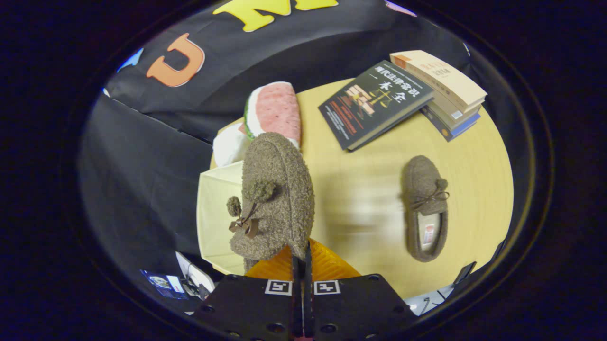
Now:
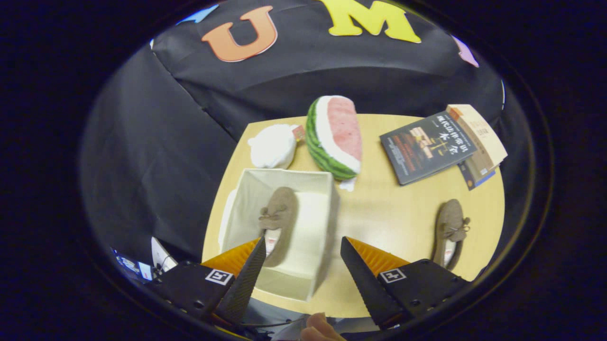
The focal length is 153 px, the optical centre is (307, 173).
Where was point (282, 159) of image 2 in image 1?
[235, 155]
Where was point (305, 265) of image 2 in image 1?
hidden
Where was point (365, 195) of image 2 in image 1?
[314, 170]
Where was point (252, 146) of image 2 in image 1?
[215, 149]
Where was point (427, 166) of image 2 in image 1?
[370, 123]
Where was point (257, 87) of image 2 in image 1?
[211, 98]
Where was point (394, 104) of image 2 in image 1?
[340, 71]
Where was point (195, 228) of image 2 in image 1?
hidden
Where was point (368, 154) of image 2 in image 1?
[313, 127]
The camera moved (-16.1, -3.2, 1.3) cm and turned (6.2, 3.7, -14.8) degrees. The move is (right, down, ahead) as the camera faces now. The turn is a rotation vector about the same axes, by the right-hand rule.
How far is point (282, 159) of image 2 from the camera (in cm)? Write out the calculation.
Match in image 1: (235, 155)
Lens distortion: too large to triangulate
Depth by eye ~ 41.4 cm
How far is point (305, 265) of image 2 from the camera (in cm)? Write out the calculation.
Match in image 1: hidden, so can't triangulate
Depth by eye ~ 30.3 cm
